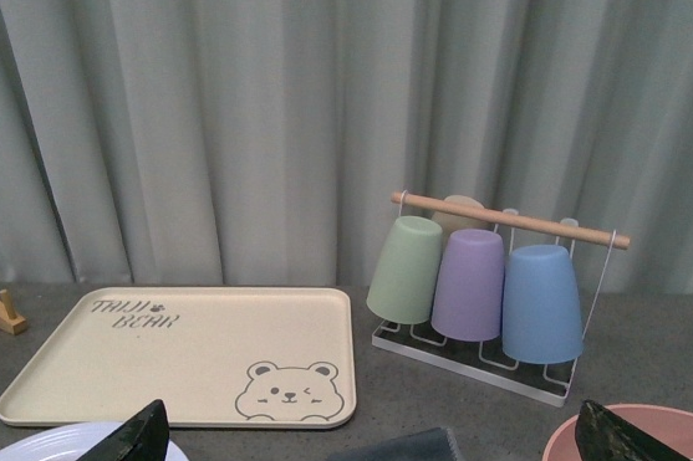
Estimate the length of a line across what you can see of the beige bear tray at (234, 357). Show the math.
Real size: about 38.7 cm
Opposite edges: (34, 355), (353, 359)
Size in pixels = sqrt((353 - 34)^2 + (359 - 355)^2) = 319 px
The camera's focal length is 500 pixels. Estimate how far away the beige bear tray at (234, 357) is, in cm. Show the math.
Distance from the camera = focal length * real size / size in pixels = 500 * 38.7 / 319 = 60.7 cm
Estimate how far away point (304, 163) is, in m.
0.660
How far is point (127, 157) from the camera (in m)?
0.686
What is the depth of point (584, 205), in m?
0.726
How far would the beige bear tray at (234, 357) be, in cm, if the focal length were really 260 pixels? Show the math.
Distance from the camera = focal length * real size / size in pixels = 260 * 38.7 / 319 = 31.5 cm
